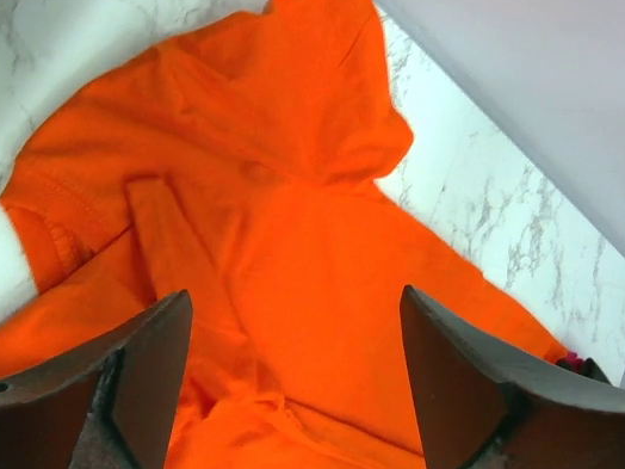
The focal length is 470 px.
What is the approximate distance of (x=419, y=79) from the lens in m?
0.410

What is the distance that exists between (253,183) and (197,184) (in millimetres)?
39

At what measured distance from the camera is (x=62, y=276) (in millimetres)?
266

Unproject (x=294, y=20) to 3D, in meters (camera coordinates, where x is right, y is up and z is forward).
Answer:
(-0.013, 0.145, 0.318)

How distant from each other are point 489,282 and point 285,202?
0.878 ft

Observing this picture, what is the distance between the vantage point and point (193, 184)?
29.5 cm

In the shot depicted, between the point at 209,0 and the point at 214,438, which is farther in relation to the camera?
the point at 214,438

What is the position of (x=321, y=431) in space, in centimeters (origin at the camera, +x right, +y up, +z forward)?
(0.7, -16.4, 38.6)

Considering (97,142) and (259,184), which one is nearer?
(97,142)

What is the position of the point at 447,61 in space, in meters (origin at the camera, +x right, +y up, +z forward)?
(0.121, 0.155, 0.423)

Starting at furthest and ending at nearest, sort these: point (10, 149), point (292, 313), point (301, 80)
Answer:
point (292, 313) → point (301, 80) → point (10, 149)

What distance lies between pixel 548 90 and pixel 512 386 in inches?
15.83

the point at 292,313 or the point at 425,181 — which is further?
the point at 425,181

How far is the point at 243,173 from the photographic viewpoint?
0.312 meters

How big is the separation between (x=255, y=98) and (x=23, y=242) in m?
0.165

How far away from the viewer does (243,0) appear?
312 millimetres

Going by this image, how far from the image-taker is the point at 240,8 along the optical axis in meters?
0.311

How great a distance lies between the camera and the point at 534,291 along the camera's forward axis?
55.4 centimetres

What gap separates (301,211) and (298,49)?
113mm

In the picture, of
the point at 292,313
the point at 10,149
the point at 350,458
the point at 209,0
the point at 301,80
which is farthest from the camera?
the point at 350,458

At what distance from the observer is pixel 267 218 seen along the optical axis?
0.330m

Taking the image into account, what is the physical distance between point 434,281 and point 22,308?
33.8cm

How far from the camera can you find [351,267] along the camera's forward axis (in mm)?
387
